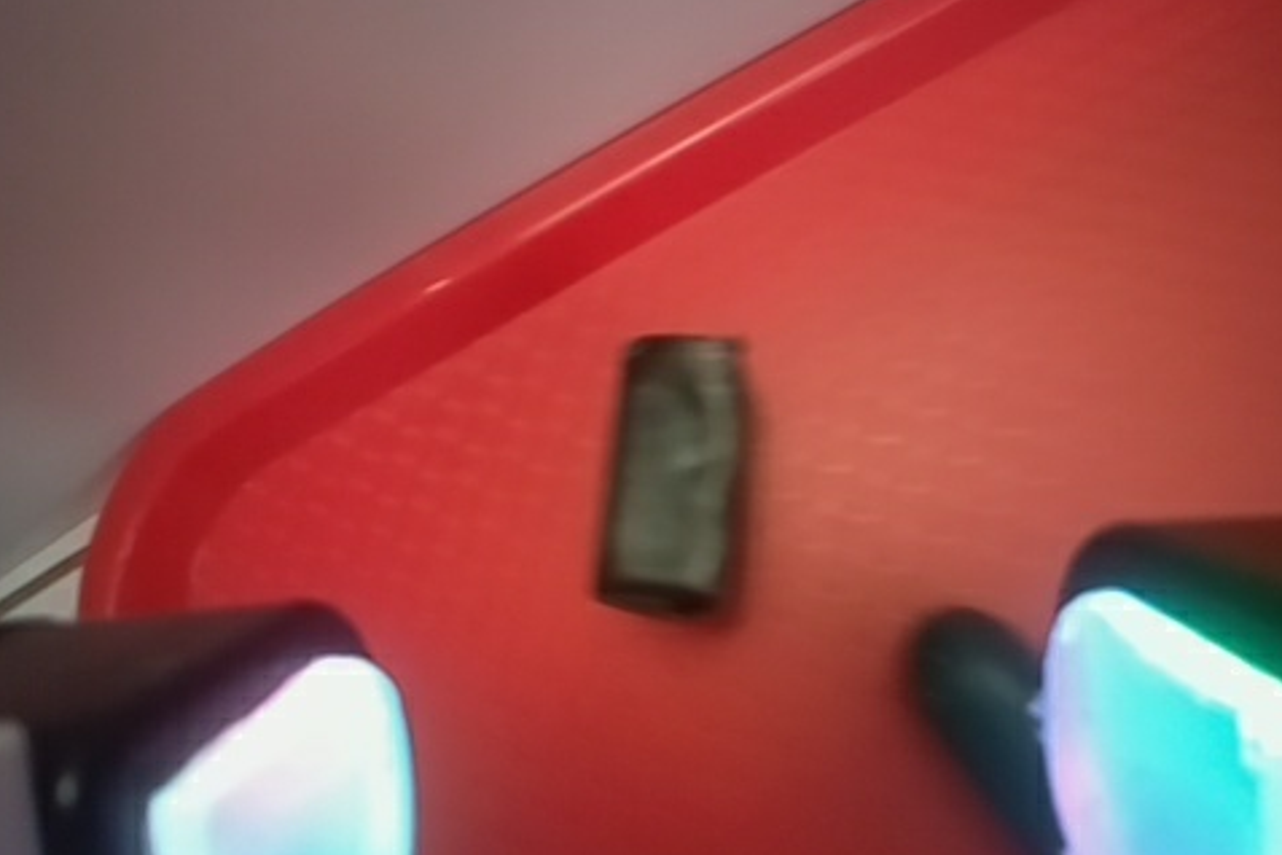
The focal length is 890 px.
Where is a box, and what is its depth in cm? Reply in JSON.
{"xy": [675, 471], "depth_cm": 15.3}
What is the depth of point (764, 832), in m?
0.173
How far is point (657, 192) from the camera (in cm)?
20.2
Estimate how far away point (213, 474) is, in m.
0.199
